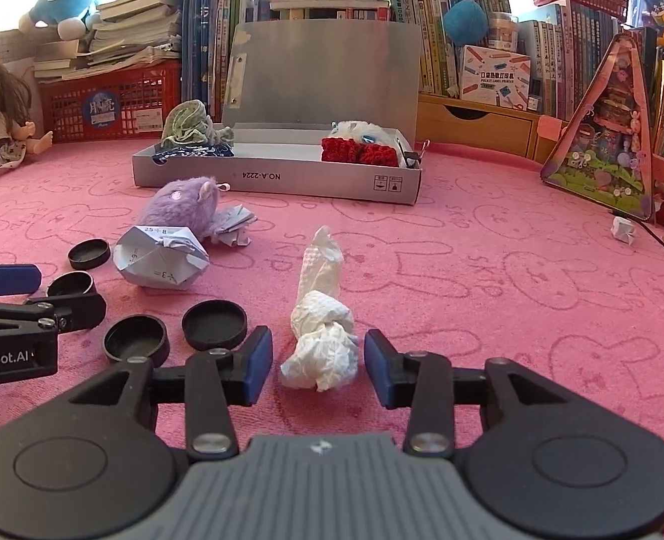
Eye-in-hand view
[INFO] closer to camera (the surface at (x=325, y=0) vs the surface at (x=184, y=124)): The surface at (x=184, y=124).
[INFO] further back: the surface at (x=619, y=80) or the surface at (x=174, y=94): The surface at (x=174, y=94).
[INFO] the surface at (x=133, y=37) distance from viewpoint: 50.9 cm.
